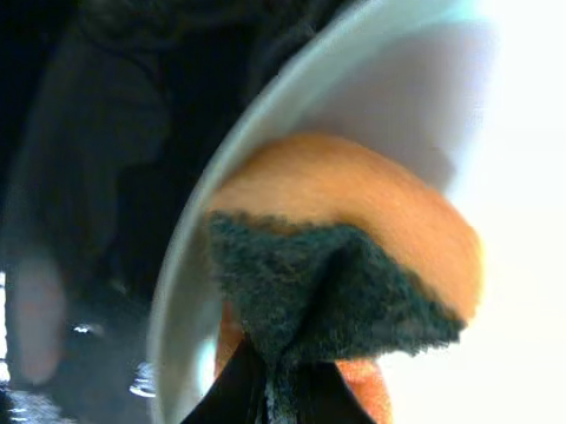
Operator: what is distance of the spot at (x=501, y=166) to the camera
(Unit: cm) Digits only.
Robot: 9.2
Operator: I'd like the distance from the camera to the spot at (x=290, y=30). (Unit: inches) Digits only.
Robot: 3.0
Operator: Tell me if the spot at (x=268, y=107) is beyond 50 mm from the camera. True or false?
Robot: true
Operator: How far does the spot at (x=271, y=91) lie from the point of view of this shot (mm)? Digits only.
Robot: 78
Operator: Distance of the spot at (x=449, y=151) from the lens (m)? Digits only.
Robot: 0.089
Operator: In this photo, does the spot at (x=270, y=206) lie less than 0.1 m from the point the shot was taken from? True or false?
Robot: true
